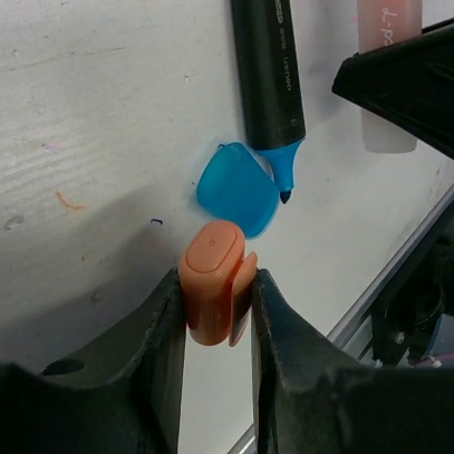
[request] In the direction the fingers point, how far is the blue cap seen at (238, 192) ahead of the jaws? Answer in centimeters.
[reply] approx. 3.0 cm
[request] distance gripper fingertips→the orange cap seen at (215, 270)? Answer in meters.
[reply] approx. 0.030 m
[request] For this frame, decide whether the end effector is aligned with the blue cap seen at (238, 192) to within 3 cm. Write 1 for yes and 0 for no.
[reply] 1
